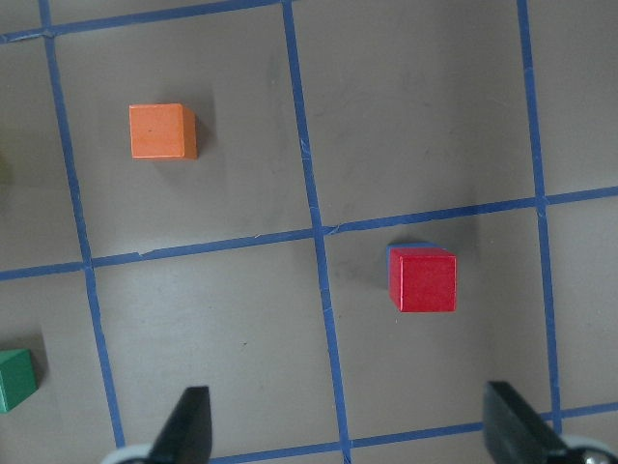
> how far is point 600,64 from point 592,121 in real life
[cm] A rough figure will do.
6 cm
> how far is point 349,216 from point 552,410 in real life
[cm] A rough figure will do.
31 cm
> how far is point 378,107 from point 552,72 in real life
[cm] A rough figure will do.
18 cm
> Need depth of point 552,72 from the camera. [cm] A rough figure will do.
46 cm
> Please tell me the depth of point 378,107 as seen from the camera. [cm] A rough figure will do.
46 cm
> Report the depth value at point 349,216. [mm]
473 mm
